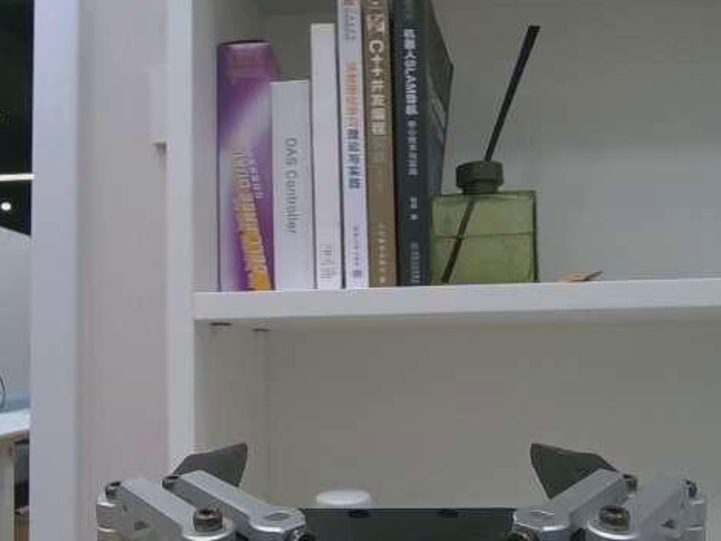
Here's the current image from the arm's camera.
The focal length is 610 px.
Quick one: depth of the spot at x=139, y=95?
Maybe 69.8 centimeters.
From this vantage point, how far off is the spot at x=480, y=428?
Maybe 61.6 centimeters.
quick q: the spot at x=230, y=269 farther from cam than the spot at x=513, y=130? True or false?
false
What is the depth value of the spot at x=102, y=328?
The depth is 66.9 centimeters.
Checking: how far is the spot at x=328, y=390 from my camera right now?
62.7 centimeters from the camera.
